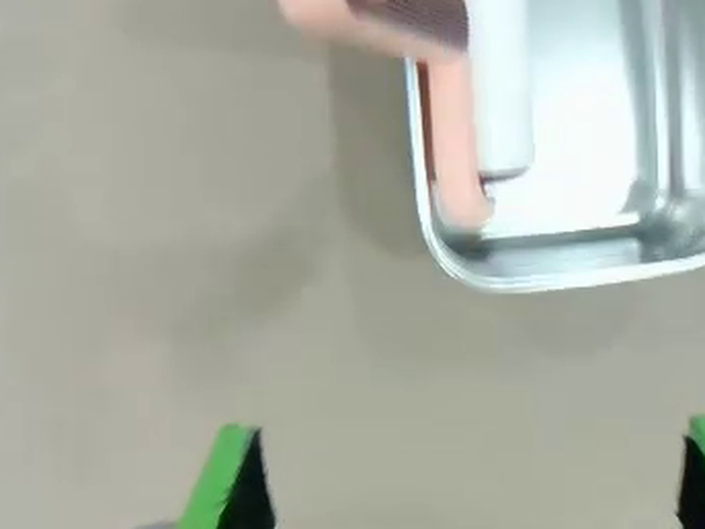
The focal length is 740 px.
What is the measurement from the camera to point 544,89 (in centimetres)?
29.6

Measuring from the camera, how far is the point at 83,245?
0.302m

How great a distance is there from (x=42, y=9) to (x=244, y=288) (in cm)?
14.8

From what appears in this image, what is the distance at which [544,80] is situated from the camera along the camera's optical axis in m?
0.296

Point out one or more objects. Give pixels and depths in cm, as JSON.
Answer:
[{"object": "roller", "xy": [486, 37], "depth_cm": 24.7}, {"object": "pan", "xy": [630, 37], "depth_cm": 29.3}]

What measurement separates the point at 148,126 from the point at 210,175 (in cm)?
3.3

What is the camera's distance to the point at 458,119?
24.2cm

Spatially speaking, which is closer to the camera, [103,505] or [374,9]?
[374,9]

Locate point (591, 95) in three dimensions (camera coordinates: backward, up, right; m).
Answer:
(-0.297, 0.072, 0.100)

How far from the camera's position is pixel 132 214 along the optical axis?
0.988 ft

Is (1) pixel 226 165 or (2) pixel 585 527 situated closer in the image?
(1) pixel 226 165

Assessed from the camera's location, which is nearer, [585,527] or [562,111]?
[562,111]

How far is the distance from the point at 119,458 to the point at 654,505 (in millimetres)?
253

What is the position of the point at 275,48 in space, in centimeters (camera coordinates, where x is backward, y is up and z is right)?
(-29.2, 8.7, -3.3)

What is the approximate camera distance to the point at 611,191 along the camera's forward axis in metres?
0.303

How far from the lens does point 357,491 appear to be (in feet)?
1.059

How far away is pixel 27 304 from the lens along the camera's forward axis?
30.6cm

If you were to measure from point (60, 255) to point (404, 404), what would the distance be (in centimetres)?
16.1
